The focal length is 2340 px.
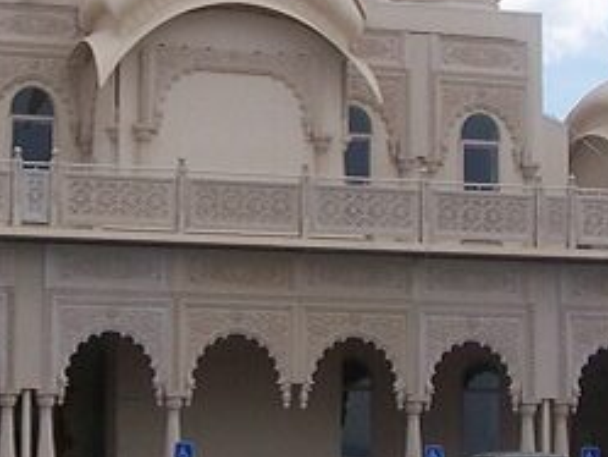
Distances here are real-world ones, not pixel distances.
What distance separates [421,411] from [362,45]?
6.87m

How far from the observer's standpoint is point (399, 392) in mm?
30061

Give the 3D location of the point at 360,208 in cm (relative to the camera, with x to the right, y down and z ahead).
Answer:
(71, -25, 2990)

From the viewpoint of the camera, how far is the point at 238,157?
3186cm

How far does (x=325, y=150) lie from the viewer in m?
32.4

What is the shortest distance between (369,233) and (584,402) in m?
7.91

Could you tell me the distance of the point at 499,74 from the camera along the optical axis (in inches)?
1426

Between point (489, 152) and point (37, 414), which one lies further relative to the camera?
point (489, 152)

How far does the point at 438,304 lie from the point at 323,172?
300 cm

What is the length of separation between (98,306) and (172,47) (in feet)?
15.2

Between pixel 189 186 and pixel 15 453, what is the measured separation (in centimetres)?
409

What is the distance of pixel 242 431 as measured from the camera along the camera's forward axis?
1253 inches

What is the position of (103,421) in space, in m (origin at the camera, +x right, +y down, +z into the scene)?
(-2.72, 2.62, 31.78)

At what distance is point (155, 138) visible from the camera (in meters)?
31.6

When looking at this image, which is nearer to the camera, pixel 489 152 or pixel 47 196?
pixel 47 196

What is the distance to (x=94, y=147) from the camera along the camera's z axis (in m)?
32.4

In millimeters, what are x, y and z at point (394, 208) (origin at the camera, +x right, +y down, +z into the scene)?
(1155, -252, 30106)

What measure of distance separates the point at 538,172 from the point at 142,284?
9.05 meters

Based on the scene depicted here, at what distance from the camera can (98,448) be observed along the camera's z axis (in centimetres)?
3186

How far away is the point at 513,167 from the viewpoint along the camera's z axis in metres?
36.1
